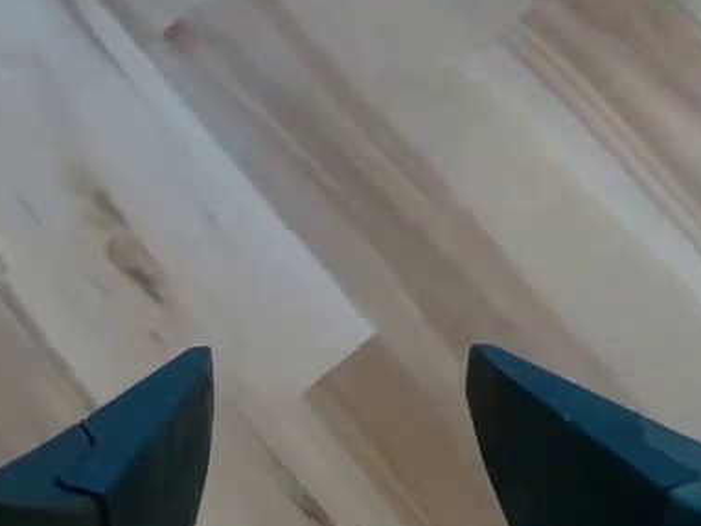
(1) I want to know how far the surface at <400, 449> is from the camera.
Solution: around 7.7 in
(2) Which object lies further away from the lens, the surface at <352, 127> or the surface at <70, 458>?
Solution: the surface at <352, 127>
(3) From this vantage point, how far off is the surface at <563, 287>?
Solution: around 8.2 in
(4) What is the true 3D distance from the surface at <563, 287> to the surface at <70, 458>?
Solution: around 7.0 in
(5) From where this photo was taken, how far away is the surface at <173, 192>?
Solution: around 8.4 in
